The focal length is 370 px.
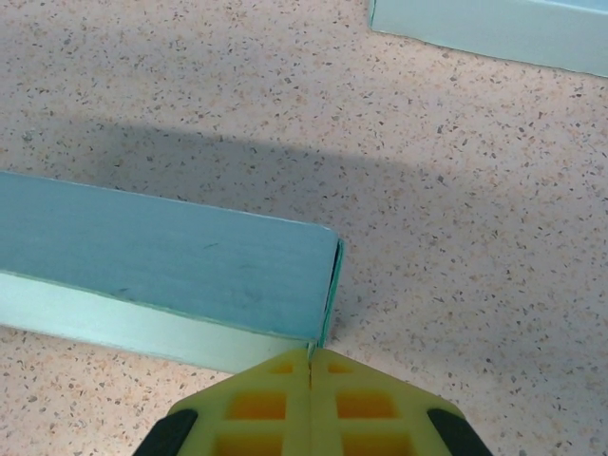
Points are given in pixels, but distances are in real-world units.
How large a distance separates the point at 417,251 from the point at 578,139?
0.389 feet

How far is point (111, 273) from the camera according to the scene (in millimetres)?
88

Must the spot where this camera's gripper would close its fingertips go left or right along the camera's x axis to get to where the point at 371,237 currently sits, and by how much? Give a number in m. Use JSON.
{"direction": "right", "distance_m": 0.035}

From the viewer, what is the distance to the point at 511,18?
20.2 centimetres

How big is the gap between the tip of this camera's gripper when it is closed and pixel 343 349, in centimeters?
10.4

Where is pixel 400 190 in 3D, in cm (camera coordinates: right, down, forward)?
(5.4, -2.4, 21.2)

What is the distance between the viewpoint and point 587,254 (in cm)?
19.9

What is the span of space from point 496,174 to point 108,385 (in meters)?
0.242

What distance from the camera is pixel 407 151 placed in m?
0.218

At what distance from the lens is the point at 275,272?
92 mm

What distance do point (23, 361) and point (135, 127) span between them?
14.6 centimetres

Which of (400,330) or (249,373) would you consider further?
(400,330)

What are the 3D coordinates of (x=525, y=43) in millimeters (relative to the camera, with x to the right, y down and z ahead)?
(128, -110, 214)

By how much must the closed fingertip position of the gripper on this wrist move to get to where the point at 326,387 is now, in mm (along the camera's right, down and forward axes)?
(3, -5, -22)

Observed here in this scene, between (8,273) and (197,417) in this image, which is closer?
(197,417)

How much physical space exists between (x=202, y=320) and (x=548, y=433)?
186mm

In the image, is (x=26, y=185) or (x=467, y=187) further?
(x=467, y=187)

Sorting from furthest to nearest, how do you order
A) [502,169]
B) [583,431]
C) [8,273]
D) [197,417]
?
[502,169], [583,431], [8,273], [197,417]

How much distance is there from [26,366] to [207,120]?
0.170m

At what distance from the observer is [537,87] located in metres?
0.225

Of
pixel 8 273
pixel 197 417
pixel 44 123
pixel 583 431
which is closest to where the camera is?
pixel 197 417

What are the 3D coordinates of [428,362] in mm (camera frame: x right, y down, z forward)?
(63, 67, 189)

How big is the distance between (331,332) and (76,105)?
0.696 feet

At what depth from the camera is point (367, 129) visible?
0.730 ft

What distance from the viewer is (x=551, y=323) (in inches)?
7.51

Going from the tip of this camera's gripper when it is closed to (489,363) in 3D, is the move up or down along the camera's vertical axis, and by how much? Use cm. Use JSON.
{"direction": "down", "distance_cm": 3.2}

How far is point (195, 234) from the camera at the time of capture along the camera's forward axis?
9.8 cm
